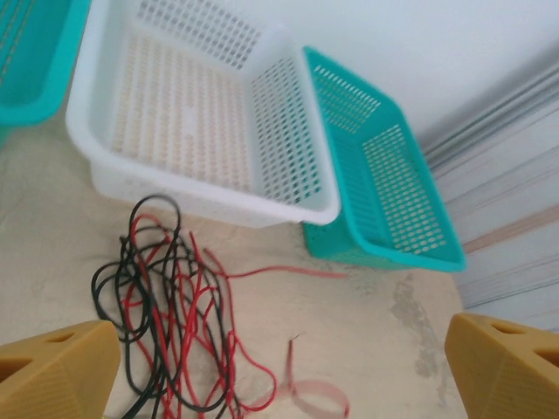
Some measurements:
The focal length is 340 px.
the white basket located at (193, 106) sideways distance from gripper (centimeters): left: 11.3
the white basket distance along gripper axis (centimeters): 39.4
